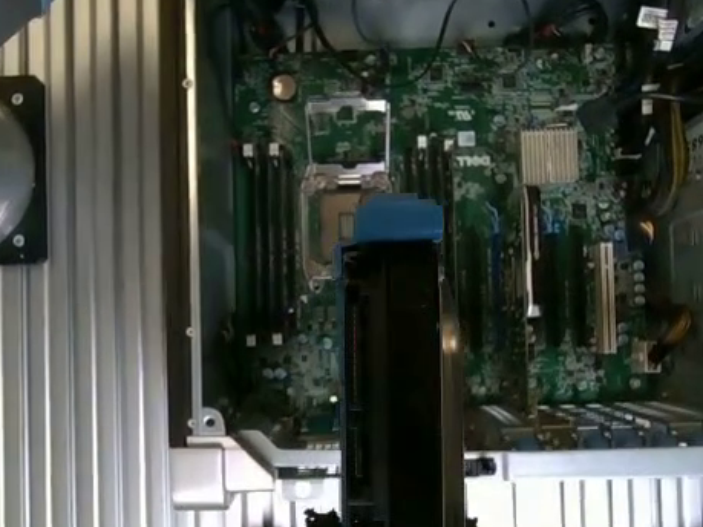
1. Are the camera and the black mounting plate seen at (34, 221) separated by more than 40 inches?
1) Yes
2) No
2
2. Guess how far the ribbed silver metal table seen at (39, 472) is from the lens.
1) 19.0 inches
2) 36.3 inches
1
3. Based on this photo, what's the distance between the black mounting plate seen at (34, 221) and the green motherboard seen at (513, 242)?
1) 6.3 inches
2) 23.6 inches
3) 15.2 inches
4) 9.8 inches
3
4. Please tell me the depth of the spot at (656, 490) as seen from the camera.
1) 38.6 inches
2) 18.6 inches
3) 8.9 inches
2
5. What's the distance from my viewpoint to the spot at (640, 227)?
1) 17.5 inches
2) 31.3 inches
1
